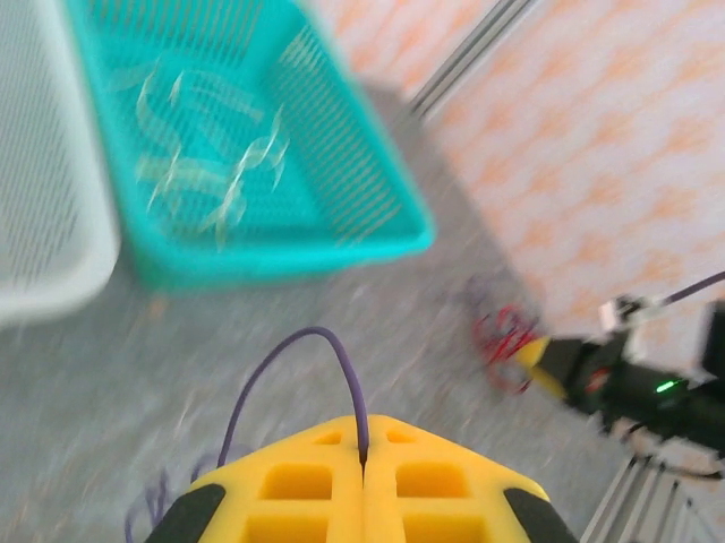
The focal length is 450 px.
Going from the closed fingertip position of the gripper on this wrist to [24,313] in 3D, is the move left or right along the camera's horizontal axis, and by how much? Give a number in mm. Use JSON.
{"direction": "left", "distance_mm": 138}

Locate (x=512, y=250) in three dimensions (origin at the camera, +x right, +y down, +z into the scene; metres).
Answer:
(0.282, -0.040, 0.807)

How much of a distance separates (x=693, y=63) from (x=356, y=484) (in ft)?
2.539

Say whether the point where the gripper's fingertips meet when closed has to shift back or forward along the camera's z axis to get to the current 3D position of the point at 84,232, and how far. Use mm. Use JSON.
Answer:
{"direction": "forward", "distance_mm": 125}

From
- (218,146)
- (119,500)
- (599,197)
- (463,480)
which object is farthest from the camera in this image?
(599,197)

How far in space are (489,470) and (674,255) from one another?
727 mm

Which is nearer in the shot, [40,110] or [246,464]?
[246,464]

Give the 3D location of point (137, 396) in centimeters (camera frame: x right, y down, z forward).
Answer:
(-14.2, 8.1, 28.7)

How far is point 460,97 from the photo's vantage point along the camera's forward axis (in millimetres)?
839

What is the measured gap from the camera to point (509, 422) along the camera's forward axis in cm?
50.5

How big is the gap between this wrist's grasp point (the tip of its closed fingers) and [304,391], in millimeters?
282

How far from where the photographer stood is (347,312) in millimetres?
440

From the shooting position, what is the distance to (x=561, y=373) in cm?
42.2

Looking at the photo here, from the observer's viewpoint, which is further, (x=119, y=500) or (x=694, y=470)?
(x=694, y=470)

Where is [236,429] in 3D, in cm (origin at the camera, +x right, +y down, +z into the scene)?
(-8.6, 11.1, 31.5)

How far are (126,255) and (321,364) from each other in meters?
0.179

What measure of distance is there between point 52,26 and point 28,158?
8.1cm

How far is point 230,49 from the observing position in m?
0.507

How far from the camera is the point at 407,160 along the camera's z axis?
27.18 inches

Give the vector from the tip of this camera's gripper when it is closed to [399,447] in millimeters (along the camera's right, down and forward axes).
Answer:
(6, -5, -18)

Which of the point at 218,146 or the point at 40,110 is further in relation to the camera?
the point at 218,146

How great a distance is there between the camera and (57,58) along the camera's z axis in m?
0.258

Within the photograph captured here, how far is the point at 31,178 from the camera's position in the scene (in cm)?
26.1

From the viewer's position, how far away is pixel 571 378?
1.368 feet

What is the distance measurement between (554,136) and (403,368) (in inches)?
20.29

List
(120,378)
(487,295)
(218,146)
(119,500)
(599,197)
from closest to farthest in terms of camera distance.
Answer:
(119,500) < (120,378) < (218,146) < (487,295) < (599,197)

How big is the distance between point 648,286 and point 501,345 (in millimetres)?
284
